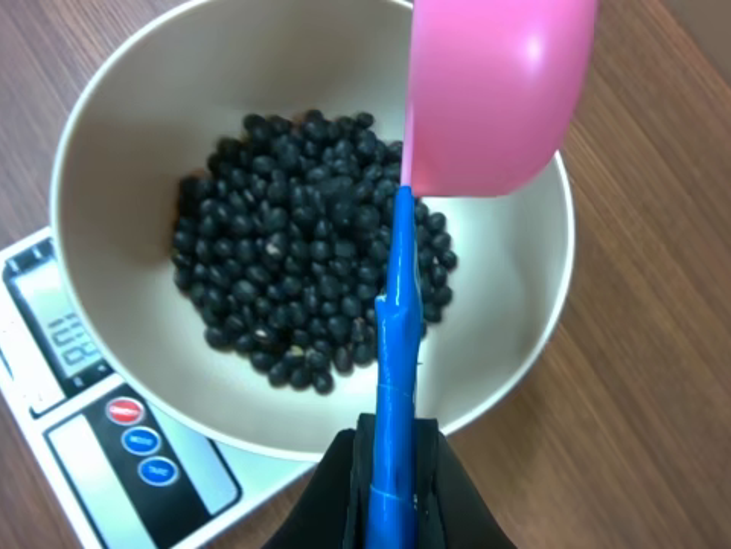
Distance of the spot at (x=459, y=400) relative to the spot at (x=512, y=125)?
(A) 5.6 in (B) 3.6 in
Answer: B
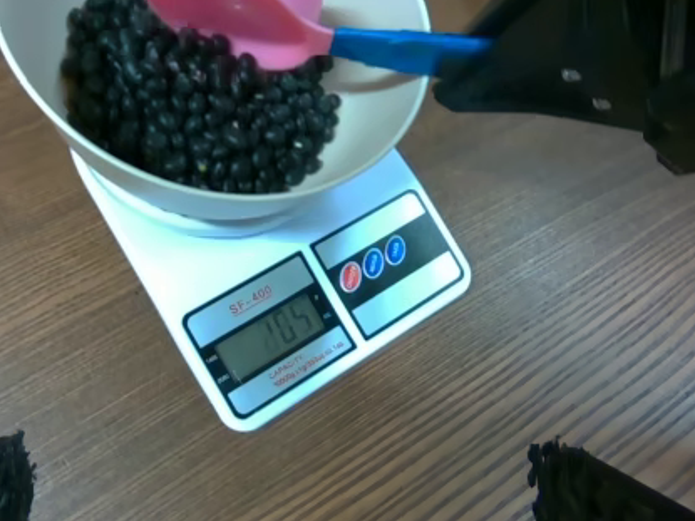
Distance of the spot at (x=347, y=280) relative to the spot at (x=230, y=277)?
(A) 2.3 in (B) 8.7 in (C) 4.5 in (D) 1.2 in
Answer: A
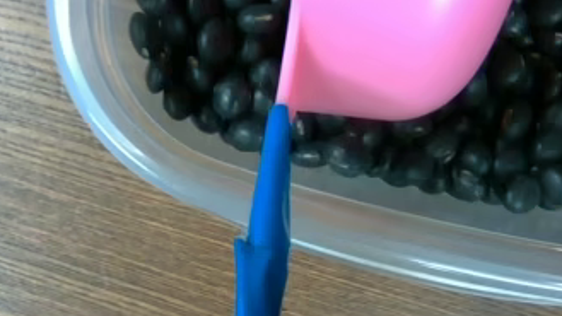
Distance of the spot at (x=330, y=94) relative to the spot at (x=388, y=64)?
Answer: 0.5 in
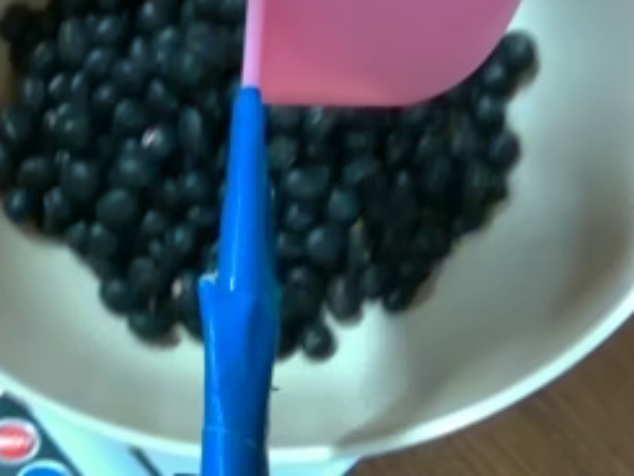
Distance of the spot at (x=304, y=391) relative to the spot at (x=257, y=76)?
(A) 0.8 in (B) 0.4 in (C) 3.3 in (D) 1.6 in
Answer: C
